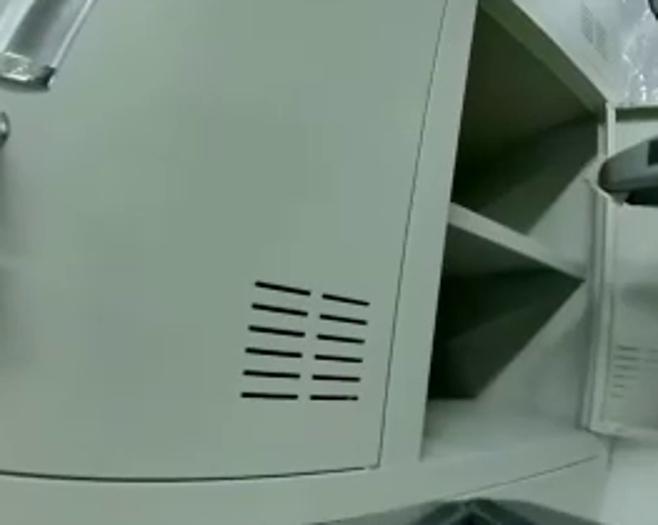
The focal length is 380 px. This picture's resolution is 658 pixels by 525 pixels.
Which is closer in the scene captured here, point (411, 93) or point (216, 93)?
point (216, 93)

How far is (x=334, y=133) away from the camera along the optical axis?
22.3cm

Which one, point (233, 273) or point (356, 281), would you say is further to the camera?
point (356, 281)

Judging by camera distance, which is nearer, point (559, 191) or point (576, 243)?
point (576, 243)

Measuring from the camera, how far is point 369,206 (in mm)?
227

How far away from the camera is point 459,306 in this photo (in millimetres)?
627

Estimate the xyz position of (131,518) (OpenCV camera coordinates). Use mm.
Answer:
(-101, 113, 157)

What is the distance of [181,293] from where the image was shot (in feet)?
0.600

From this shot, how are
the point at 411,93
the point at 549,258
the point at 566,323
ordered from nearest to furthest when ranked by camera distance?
the point at 411,93 < the point at 549,258 < the point at 566,323

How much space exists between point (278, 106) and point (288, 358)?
135mm

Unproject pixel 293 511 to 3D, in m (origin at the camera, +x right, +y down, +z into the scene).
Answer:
(-0.027, 0.132, 0.185)

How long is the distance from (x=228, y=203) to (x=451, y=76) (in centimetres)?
18.9

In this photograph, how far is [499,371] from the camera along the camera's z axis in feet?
1.671

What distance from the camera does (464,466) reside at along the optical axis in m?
0.234

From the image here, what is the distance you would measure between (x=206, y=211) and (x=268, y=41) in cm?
10.3

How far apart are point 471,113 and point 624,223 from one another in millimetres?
280

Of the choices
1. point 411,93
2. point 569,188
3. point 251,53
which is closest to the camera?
point 251,53

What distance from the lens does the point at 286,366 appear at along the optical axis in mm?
197

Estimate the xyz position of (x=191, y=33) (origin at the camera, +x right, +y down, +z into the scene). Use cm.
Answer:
(-7.7, -11.9, 19.5)

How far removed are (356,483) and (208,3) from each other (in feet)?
0.922

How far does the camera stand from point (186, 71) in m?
0.193

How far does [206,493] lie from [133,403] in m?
0.055

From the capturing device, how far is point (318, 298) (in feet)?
0.685
